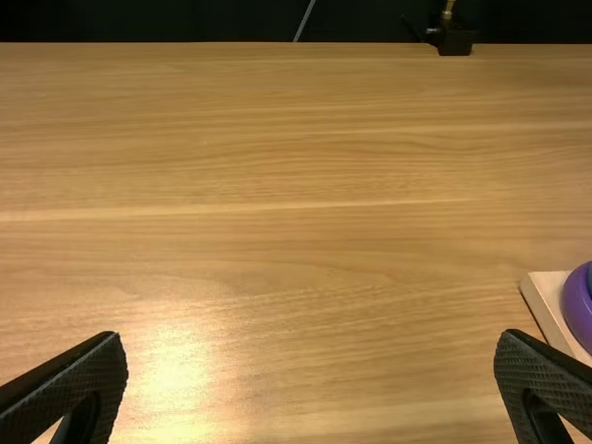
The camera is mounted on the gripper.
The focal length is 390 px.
By how much does the camera's distance to pixel (130, 286) exceed its distance to pixel (244, 394), in inches?
1.9 in
Let me know the depth of pixel (511, 267). Measure in inches.
10.7 in
If I'm looking through this camera, how far away is pixel (213, 10), in inches?
21.7 in
camera to pixel (34, 344) distance pls
Measure in inches.
8.9 in
